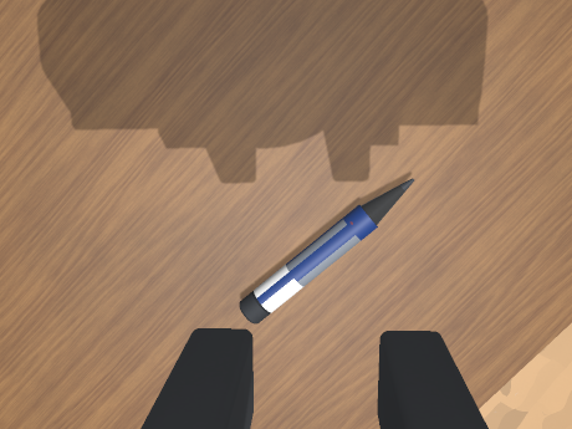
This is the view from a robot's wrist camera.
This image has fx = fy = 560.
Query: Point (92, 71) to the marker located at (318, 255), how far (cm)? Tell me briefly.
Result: I'd say 11.2 cm.
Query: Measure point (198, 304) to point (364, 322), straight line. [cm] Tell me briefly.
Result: Around 7.1 cm, point to point.
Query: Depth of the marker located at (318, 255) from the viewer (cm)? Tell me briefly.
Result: Around 22.1 cm.
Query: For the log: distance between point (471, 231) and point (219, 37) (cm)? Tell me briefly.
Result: About 12.8 cm, straight-line.
